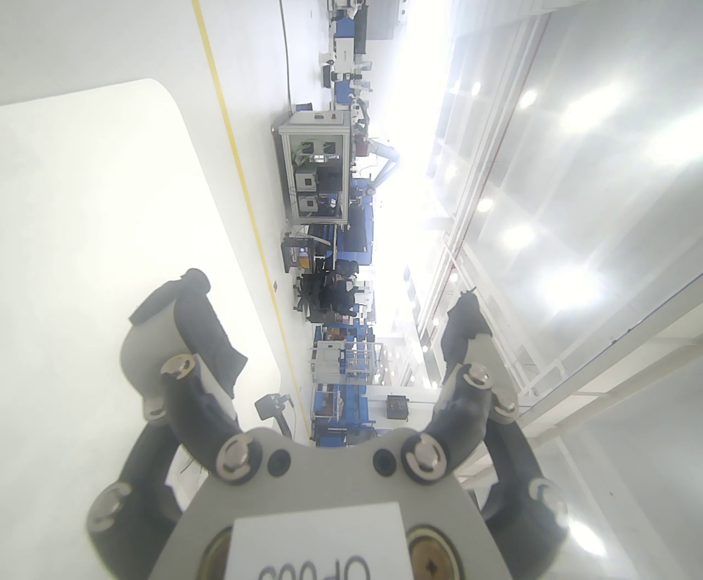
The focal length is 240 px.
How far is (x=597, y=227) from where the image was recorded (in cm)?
330.7

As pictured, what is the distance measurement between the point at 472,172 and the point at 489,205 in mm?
889

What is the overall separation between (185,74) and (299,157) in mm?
1806

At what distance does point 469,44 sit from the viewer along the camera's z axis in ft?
18.618

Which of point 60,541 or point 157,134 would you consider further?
point 157,134

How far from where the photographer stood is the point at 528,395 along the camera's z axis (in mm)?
4321

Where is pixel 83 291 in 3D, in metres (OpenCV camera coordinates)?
(-0.262, 0.004, 0.253)

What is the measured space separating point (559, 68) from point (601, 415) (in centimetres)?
534.6

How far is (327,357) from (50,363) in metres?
6.341

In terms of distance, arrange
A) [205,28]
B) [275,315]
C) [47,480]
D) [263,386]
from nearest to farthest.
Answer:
[47,480], [263,386], [205,28], [275,315]

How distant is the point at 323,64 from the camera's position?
538.7 cm

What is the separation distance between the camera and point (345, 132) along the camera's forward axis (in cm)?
289.5

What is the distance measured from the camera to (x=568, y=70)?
3.773m

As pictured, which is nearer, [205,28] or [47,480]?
[47,480]

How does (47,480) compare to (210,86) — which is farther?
(210,86)

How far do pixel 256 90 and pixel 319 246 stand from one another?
6.527ft

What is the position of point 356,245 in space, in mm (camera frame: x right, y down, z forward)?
(283, -670, 3845)

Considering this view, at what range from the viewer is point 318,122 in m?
2.968

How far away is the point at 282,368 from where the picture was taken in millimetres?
3609

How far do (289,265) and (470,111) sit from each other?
5815 mm

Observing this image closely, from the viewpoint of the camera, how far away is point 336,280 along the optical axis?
4312mm

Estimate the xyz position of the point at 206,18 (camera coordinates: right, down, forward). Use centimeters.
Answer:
(-84.5, -173.5, 157.6)

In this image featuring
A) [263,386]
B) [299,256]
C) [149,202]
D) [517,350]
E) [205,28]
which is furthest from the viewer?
[517,350]
